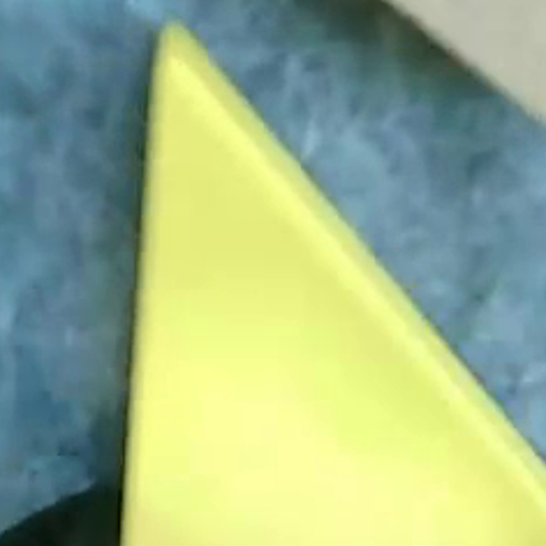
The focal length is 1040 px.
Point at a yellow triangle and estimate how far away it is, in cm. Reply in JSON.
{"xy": [341, 512], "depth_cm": 10.1}
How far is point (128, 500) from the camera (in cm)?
10.3
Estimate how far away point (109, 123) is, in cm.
9.1
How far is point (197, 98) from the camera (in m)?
0.084
